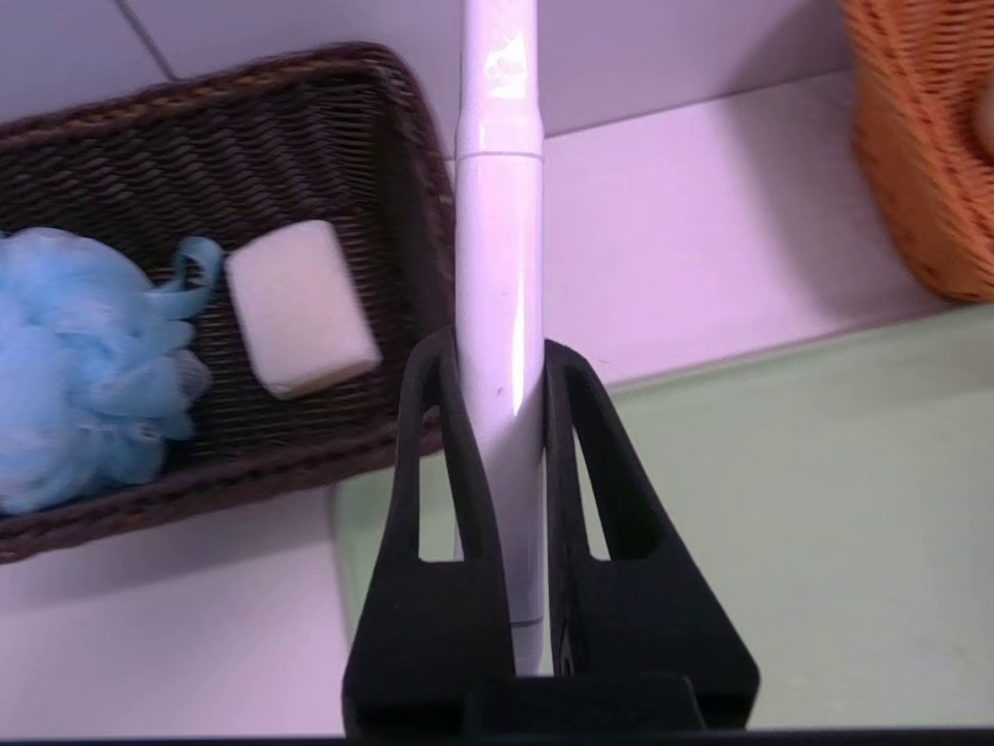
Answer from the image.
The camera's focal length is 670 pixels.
The white soap bar: how wide, in mm? Reply in plain English. About 61 mm.
